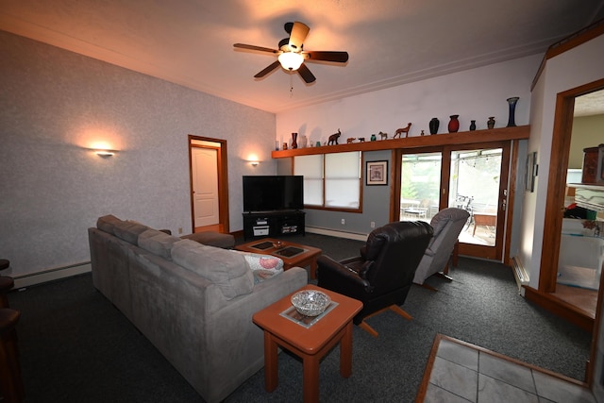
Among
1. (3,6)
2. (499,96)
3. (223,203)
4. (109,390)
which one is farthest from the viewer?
(223,203)

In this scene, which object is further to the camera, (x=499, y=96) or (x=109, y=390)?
(x=499, y=96)

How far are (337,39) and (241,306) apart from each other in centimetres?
334

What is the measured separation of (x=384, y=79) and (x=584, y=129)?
3916 mm

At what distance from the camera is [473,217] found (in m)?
4.18

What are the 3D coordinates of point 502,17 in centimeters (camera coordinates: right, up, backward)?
(227, 208, -267)

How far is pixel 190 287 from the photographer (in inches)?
55.4

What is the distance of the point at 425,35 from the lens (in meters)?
3.02

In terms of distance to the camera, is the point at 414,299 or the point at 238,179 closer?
the point at 414,299

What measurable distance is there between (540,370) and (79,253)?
17.4 feet

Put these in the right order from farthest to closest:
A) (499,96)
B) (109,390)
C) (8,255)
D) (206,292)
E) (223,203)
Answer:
(223,203)
(499,96)
(8,255)
(109,390)
(206,292)

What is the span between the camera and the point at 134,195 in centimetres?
396

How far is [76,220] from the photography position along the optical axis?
134 inches

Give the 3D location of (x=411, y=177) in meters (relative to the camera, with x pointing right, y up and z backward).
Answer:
(2.19, 0.47, -4.71)

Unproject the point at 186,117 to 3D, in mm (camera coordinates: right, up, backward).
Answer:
(-2255, 1638, -4602)

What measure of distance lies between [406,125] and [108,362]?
5.28 meters

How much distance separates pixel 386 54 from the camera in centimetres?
348

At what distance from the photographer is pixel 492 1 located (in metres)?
2.43

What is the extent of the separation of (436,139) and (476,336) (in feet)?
10.4

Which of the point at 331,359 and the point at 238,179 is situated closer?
the point at 331,359

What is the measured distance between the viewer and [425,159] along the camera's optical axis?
4543mm

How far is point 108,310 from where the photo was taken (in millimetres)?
2518

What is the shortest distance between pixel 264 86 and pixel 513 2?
366 cm
